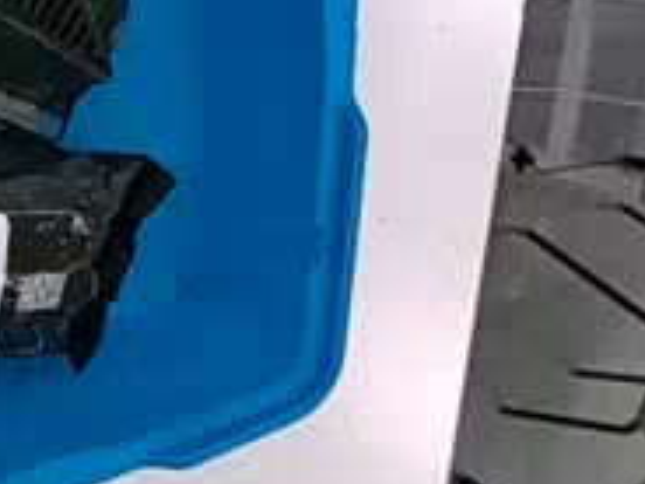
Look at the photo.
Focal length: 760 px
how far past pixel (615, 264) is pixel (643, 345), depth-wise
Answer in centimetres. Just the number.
37.4
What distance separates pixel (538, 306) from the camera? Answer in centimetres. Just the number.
207.3
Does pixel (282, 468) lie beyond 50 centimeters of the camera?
no
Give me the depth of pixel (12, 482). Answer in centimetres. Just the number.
23.7
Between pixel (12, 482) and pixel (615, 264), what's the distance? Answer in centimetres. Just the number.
230.6
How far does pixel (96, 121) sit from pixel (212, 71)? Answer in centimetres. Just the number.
4.7
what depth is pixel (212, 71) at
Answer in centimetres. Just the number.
30.2
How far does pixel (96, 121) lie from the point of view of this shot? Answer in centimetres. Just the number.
28.9
